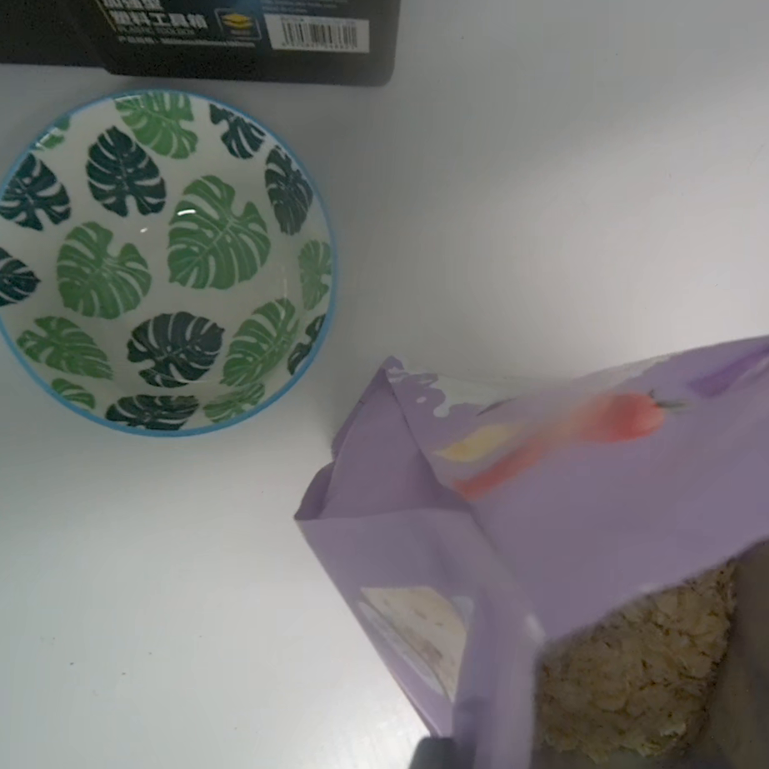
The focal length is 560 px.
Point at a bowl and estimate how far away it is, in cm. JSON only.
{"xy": [160, 246], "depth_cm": 25.0}
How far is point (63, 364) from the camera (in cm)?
20.9
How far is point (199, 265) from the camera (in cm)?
25.4
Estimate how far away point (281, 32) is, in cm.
23.3
